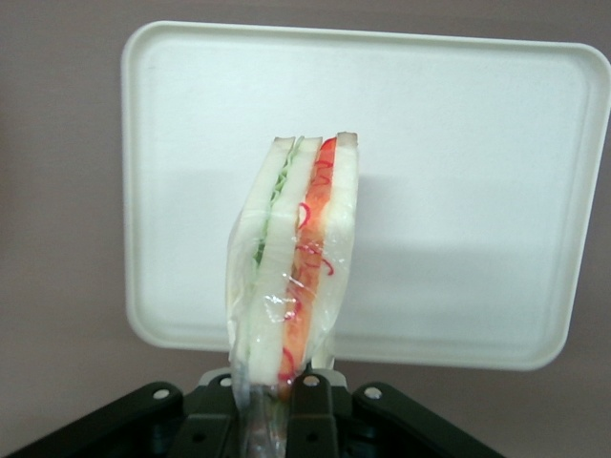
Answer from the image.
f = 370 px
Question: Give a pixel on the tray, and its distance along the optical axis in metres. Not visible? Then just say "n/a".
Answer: <458, 172>, 0.305 m

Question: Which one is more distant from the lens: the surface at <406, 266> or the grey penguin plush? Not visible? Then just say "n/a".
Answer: n/a

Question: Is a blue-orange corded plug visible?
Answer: no

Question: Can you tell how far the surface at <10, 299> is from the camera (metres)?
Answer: 0.333 m

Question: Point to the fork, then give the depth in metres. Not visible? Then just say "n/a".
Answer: n/a

